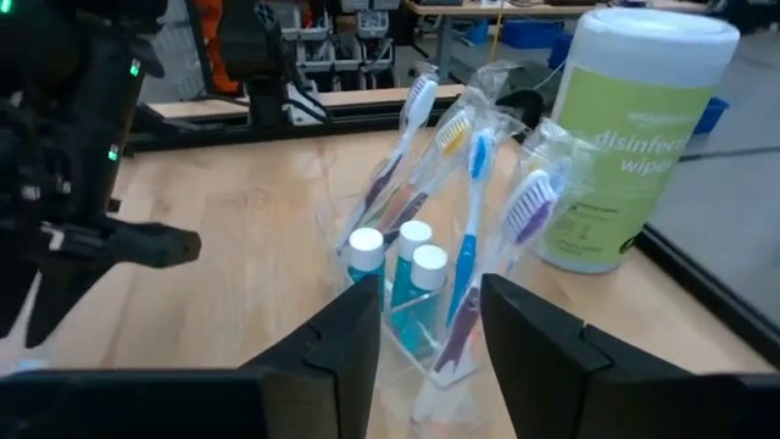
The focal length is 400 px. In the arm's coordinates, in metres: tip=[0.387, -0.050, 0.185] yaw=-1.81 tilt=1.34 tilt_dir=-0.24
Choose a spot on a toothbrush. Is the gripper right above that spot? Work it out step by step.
Toothbrush: at (527, 214)
Where the gripper would land: below the image
Gap right in the image ≈ 0.042 m
Gap up in the image ≈ 0.047 m
Image right, in the arm's axes = (cos(yaw), sin(yaw)) = (cos(-1.81), sin(-1.81)) = (-0.237, -0.972)
Image up, in the arm's axes = (-sin(yaw), cos(yaw)) = (0.972, -0.237)
Move = gap right × image right + gap up × image up = 0.042 × (-0.237, -0.972) + 0.047 × (0.972, -0.237) = (0.036, -0.052) m
New position = tip + move = (0.387, -0.050) + (0.036, -0.052) = (0.423, -0.102) m
Distance to move = √(0.036² + (-0.052)²) = 0.063 m
Lined up (within 0.02 m)? 0.063 ≥ 0.02, so no
